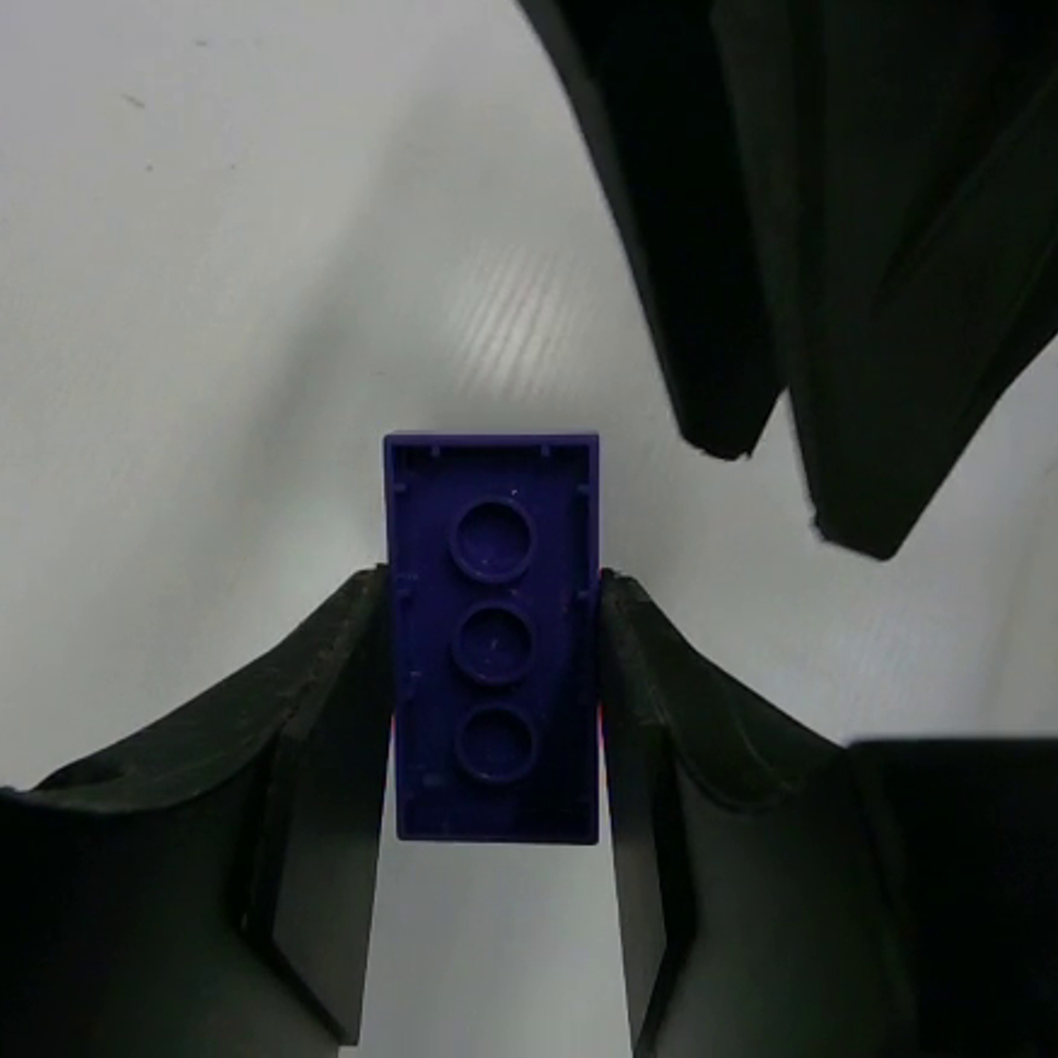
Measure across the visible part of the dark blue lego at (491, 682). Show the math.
Actual span ~ 6.2 cm
Edges: (491, 438), (491, 839)
Apparent span = 839 - 438 = 401 px
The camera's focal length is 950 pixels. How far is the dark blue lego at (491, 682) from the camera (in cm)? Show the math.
Depth = focal length * actual span / apparent span = 950 * 6.2 / 401 = 14.7 cm
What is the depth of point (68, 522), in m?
0.342
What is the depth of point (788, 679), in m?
0.367
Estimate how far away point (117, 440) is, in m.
0.352
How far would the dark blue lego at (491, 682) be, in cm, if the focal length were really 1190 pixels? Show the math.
Depth = focal length * actual span / apparent span = 1190 * 6.2 / 401 = 18.4 cm
